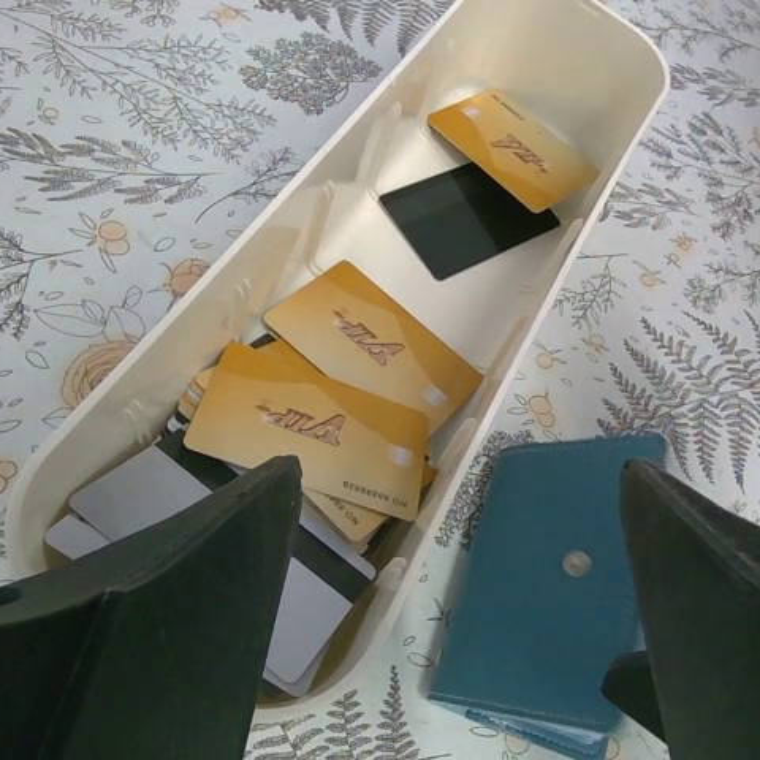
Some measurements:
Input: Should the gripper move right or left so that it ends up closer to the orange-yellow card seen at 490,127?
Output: Right
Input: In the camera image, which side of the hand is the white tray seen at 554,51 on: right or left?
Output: Right
